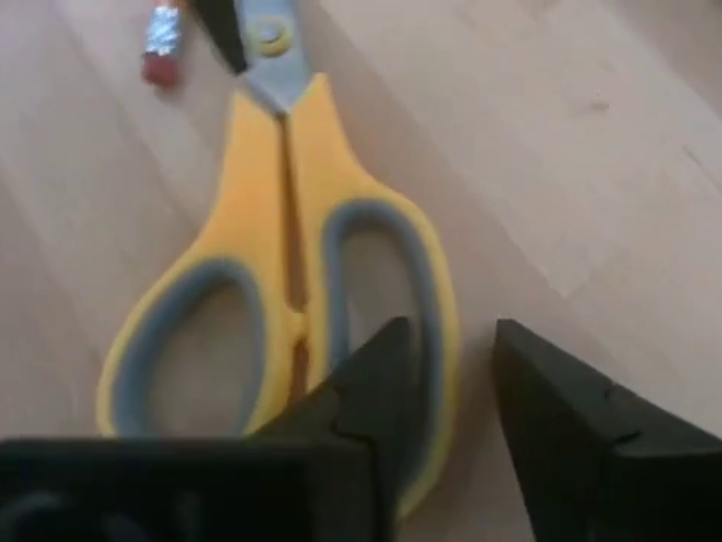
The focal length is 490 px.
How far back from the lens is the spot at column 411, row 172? That's 9.3 cm.
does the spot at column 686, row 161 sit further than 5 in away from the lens no
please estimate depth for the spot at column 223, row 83 Somewhere near 9.9 cm.
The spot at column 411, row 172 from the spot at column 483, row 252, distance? 2.1 cm or so.
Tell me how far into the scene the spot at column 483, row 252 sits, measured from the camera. The spot at column 483, row 252 sits about 8.9 cm away.
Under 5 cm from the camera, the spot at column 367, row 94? no
